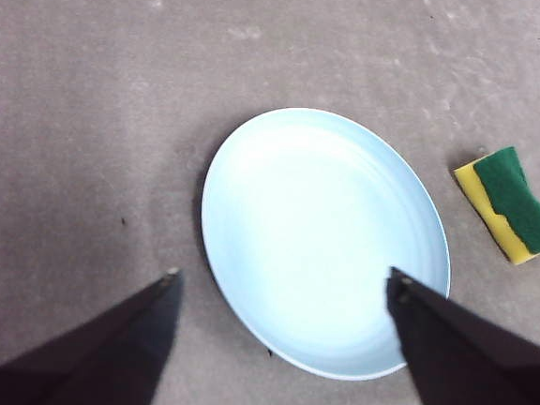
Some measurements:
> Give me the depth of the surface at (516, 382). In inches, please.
2.7 inches
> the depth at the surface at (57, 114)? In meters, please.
0.287 meters
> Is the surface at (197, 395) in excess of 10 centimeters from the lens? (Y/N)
Y
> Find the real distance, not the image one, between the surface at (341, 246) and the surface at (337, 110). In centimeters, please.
13.9 centimeters
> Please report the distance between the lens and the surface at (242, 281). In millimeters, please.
284 millimeters
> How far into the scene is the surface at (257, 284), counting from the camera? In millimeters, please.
289 millimeters
